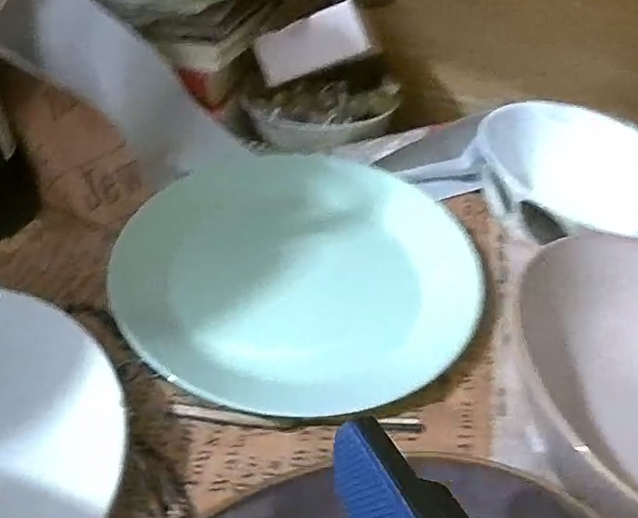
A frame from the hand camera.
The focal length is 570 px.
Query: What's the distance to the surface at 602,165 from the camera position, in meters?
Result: Around 0.356 m.
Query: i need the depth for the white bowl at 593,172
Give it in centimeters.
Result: Looks like 35.8 cm.
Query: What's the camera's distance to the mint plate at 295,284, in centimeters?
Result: 28.7 cm or so.
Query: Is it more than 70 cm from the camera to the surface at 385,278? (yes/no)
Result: No
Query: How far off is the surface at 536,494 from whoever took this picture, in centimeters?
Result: Its depth is about 17.1 cm.
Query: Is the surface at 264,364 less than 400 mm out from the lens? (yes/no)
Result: Yes
